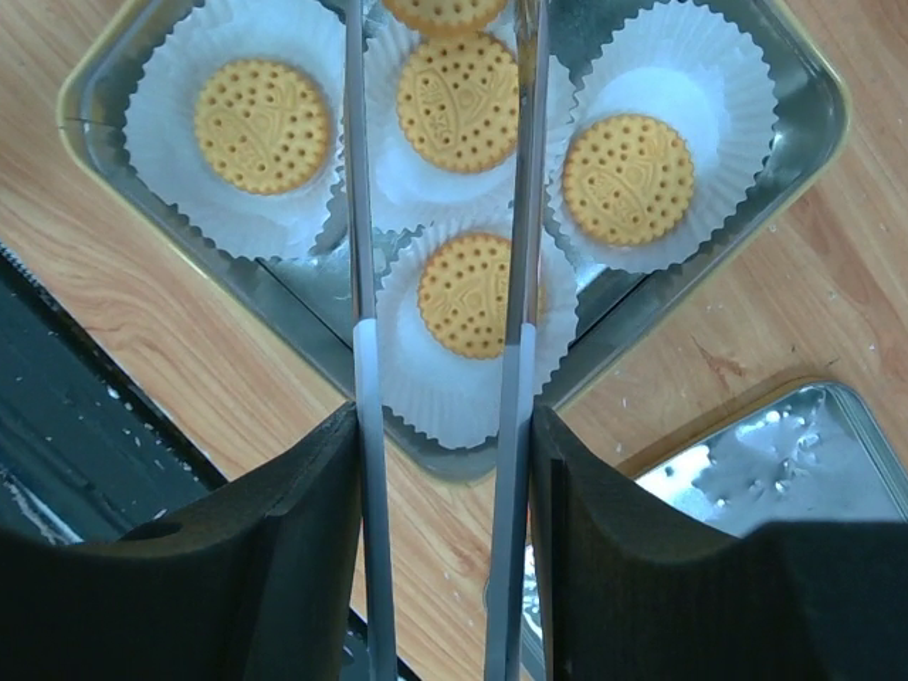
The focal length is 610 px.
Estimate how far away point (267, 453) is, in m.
0.272
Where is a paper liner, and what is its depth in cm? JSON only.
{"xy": [237, 29], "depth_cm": 21.3}
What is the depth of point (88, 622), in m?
0.047
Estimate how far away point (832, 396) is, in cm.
26.2
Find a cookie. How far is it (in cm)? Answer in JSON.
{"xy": [263, 126], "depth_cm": 21.9}
